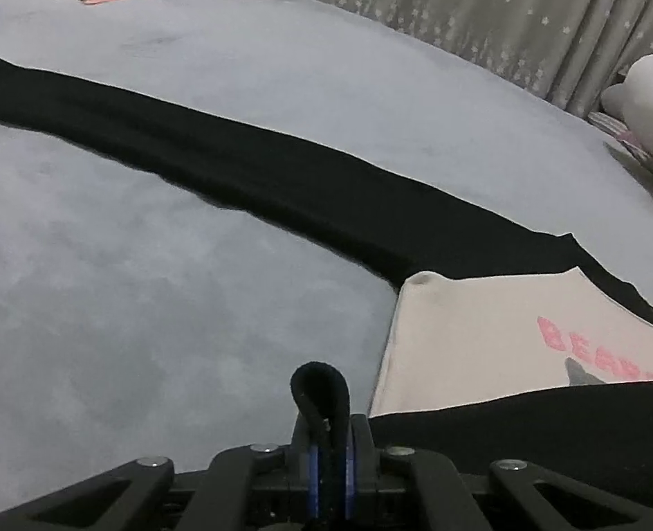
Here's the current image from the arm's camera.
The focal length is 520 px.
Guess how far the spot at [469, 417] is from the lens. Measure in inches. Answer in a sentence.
Relative to the camera, the spot at [469, 417] sits at a depth of 7.8 inches.
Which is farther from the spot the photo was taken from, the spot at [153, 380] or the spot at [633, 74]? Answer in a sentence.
Of the spot at [153, 380] and the spot at [633, 74], the one sitting further away is the spot at [633, 74].
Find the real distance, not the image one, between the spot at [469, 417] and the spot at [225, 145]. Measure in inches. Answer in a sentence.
The straight-line distance between the spot at [469, 417] and the spot at [225, 145] is 9.7 inches.
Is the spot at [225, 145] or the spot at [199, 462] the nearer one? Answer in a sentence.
In the comparison between the spot at [225, 145] and the spot at [199, 462], the closer to the camera is the spot at [199, 462].
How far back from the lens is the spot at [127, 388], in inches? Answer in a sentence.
Looking through the camera, the spot at [127, 388] is about 6.8 inches away.
